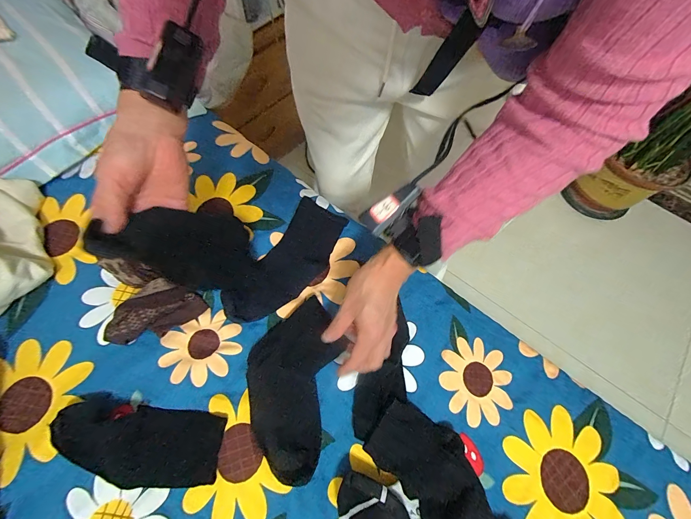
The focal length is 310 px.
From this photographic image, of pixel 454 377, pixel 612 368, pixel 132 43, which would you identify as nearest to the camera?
pixel 132 43

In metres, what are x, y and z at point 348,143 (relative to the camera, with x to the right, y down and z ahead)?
(0.004, -0.197, 0.524)

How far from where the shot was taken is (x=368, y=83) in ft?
1.382

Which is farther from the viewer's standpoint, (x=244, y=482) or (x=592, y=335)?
(x=592, y=335)

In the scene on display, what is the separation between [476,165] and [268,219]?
1.102 ft

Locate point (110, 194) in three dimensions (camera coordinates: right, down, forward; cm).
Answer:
(-21.9, -6.1, 28.7)

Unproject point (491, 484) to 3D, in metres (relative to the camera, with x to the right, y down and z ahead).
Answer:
(0.179, 0.275, 0.377)

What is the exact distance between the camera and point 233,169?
1.779ft

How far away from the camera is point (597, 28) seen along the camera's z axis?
0.187 meters

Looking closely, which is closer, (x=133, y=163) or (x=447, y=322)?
(x=133, y=163)

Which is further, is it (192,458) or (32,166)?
(32,166)

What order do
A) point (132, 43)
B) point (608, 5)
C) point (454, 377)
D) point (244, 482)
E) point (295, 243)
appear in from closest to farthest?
1. point (608, 5)
2. point (132, 43)
3. point (244, 482)
4. point (454, 377)
5. point (295, 243)

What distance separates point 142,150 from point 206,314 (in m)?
0.239

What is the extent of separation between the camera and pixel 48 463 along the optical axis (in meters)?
0.371

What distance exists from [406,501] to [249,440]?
20.1cm

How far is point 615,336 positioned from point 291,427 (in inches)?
56.70

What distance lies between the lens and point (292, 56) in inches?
18.06

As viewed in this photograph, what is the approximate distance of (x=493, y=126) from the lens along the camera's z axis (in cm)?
28.2

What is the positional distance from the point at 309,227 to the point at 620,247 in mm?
1589

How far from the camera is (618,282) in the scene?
133.7 centimetres

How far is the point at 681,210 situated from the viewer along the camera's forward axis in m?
1.321

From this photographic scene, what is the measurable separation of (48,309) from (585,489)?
0.745 m

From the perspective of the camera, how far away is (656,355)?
114.3cm
